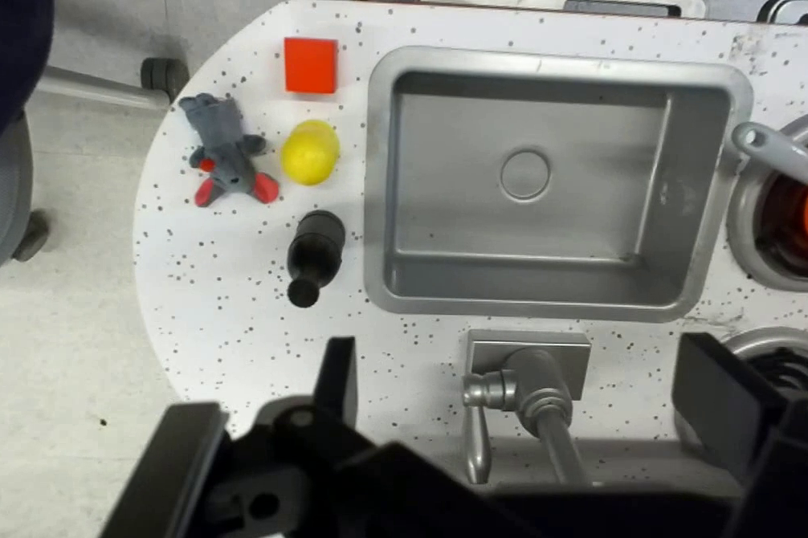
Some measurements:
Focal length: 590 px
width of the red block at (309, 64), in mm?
30 millimeters.
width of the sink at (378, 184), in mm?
249 millimeters.
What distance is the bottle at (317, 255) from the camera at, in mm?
337 millimeters.
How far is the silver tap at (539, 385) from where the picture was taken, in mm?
393 millimeters.
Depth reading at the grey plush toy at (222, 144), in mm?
358 millimeters.
